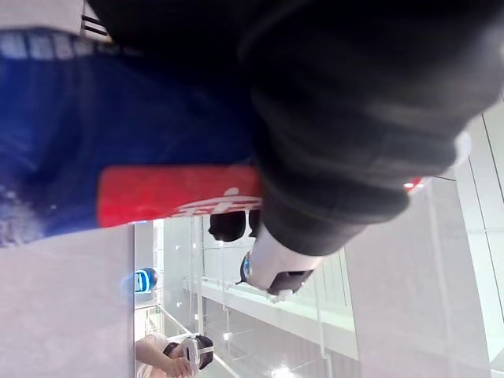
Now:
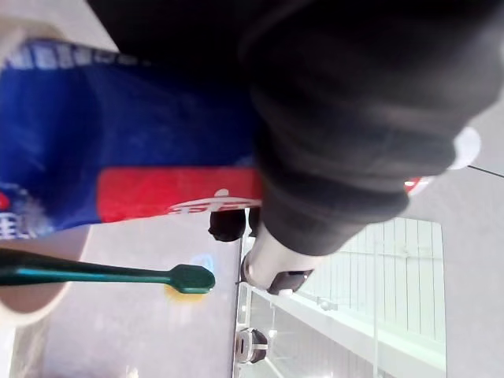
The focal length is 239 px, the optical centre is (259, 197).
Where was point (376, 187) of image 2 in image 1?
on the gripper
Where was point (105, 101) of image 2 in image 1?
moved
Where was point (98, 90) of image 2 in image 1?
moved
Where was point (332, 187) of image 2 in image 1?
on the gripper
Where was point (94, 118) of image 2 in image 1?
moved
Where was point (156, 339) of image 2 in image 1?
out of view
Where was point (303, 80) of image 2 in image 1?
on the gripper
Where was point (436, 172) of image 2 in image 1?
on the gripper
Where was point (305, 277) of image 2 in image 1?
on the gripper
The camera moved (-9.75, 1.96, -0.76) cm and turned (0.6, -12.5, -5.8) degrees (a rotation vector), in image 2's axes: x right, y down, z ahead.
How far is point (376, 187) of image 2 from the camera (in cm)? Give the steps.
In image 1: it moves with the camera, so can't triangulate
Depth ≈ 6.5 cm
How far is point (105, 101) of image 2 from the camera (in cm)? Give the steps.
In image 1: it moved, so can't triangulate
Depth ≈ 6.5 cm
